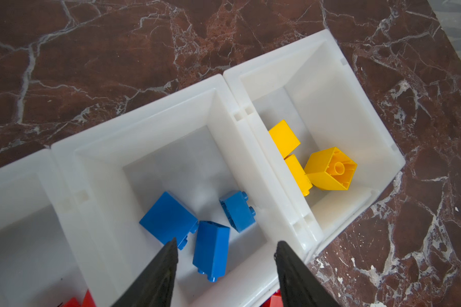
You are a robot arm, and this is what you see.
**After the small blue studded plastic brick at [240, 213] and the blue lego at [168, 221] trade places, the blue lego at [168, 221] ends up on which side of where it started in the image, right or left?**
right

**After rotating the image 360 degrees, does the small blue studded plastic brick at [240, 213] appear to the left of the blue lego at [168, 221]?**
no

